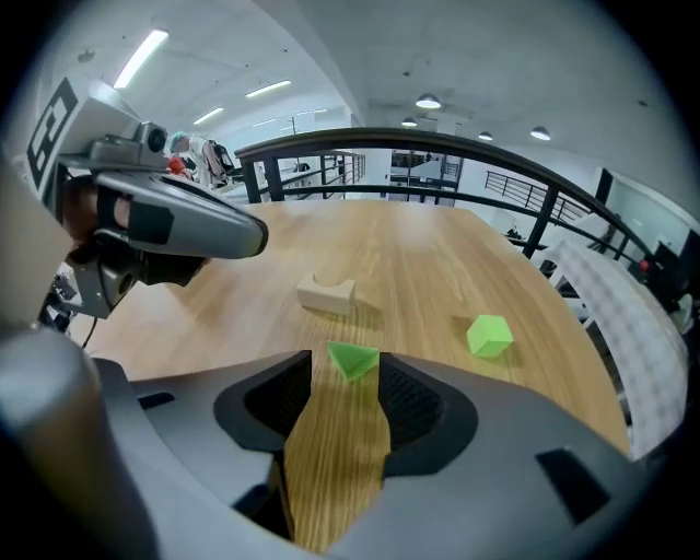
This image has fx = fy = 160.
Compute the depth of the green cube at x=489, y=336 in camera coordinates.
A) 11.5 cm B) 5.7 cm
A

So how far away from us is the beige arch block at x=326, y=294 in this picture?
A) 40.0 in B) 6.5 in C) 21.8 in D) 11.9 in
B

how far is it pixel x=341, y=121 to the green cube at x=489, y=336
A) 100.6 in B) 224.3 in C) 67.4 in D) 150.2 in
B

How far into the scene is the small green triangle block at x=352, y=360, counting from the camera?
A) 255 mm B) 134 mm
B

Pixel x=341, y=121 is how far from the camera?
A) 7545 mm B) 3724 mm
B

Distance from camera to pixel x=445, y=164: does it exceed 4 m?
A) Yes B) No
A

